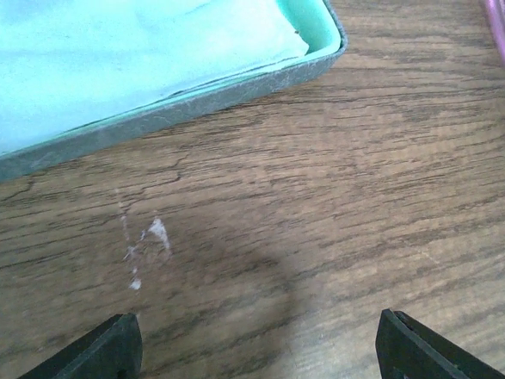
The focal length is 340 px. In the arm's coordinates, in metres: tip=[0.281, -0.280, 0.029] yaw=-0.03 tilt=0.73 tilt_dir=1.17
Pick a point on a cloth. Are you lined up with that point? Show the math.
Cloth: pixel (65, 65)
Spot straight below the gripper: (242, 326)
Gap right in the image ~ -0.062 m
Gap up in the image ~ 0.083 m
Image right, in the arm's axes = (cos(yaw), sin(yaw)) = (cos(-0.03), sin(-0.03)) = (1.000, -0.030)
Image up, in the arm's axes = (-sin(yaw), cos(yaw)) = (0.030, 1.000)
Move = gap right * image right + gap up * image up = -0.062 * (1.000, -0.030) + 0.083 * (0.030, 1.000) = (-0.060, 0.085) m
Target = tip + move = (0.281, -0.280) + (-0.060, 0.085) = (0.221, -0.195) m
Distance to move = sqrt((-0.060)**2 + 0.085**2) = 0.104 m
Lined up (within 0.02 m)? 0.104 >= 0.02, so no
